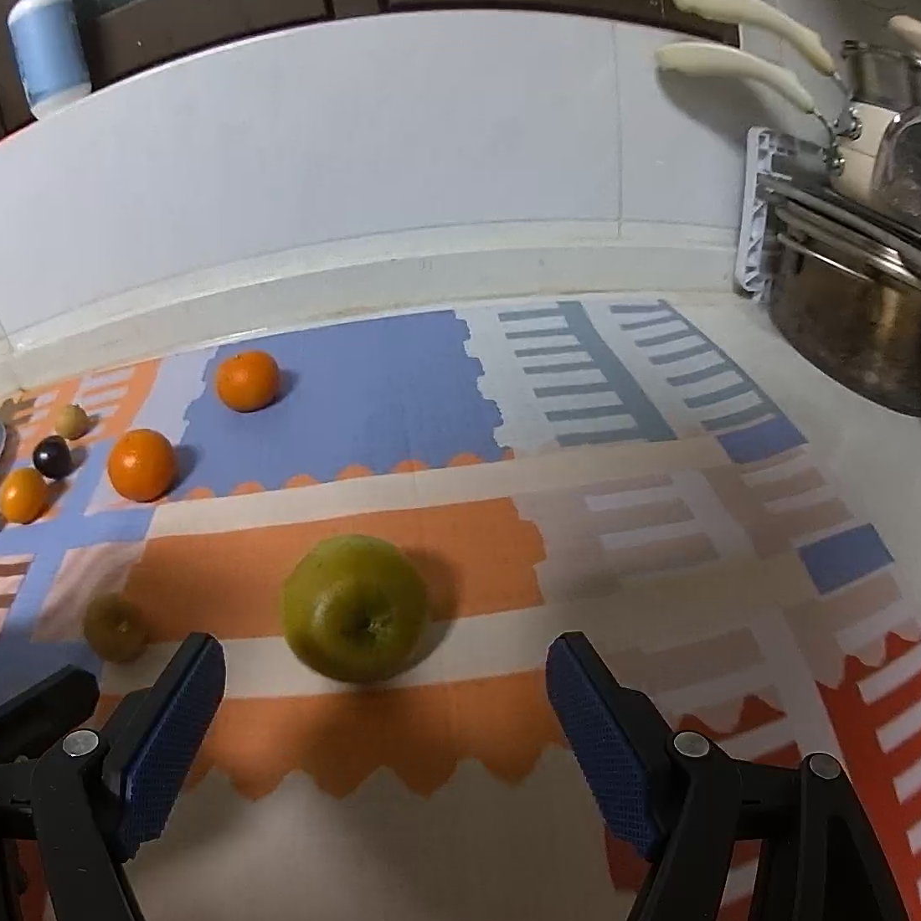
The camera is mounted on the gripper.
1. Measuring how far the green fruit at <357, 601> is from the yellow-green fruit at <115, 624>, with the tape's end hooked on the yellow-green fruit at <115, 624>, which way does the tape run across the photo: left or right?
right
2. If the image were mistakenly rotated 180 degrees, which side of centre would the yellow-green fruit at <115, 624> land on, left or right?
right
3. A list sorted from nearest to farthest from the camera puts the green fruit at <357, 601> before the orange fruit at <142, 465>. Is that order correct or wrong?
correct
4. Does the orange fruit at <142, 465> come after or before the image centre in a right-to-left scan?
after
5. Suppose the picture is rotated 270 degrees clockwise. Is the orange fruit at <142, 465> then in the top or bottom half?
bottom
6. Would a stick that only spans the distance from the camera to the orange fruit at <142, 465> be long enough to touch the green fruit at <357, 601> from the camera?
yes
